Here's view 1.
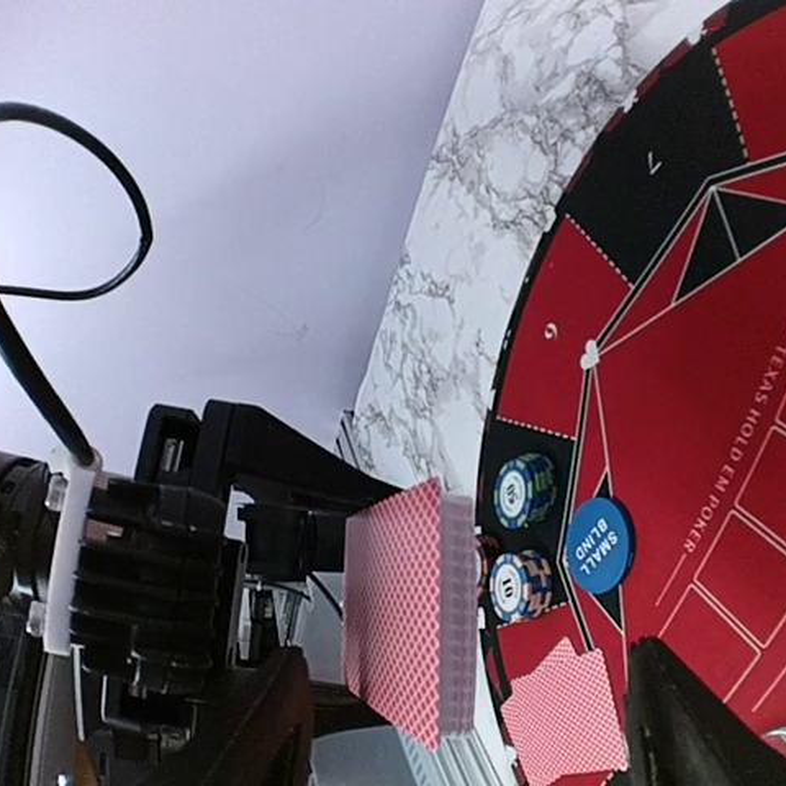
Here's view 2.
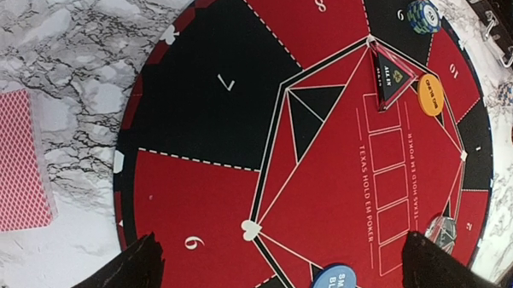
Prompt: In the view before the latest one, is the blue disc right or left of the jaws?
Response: Right

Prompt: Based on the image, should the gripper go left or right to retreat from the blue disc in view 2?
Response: Left

